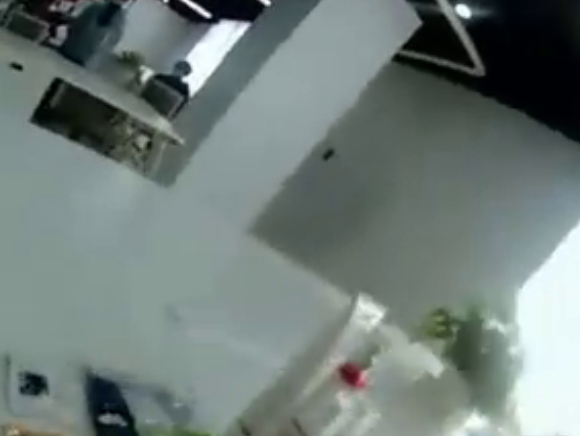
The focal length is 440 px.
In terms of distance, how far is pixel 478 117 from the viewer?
3.065 m

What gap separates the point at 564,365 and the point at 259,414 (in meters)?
2.386

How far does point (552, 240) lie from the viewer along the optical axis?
2.381 meters

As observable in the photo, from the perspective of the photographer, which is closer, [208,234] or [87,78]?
[208,234]

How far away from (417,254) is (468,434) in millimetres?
1942

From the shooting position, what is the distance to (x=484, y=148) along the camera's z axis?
115.43 inches

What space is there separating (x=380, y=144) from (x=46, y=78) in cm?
248.6

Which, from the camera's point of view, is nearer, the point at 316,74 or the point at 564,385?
the point at 564,385

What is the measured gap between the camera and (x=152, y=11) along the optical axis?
5.497 metres

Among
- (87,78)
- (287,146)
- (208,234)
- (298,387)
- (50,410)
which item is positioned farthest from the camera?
(287,146)

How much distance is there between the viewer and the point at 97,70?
3.109 meters

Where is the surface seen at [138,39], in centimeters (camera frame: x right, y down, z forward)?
(-194.0, -264.3, 552.9)

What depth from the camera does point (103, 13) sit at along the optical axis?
3.373 meters

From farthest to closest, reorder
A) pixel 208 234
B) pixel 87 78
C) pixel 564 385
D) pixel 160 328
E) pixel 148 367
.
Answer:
pixel 87 78
pixel 564 385
pixel 208 234
pixel 160 328
pixel 148 367

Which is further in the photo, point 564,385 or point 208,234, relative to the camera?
point 564,385

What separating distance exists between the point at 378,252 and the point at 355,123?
1255 millimetres

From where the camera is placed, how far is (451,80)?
3355mm

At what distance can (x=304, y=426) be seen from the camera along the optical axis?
0.989 ft

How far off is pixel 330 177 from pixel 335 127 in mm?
524

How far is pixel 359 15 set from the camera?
2.637 m

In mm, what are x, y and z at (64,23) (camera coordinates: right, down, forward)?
(-2051, -2125, 3641)

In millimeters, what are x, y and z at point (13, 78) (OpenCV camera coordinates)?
(-1232, -766, 1703)

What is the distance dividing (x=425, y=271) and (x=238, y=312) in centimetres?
235.7
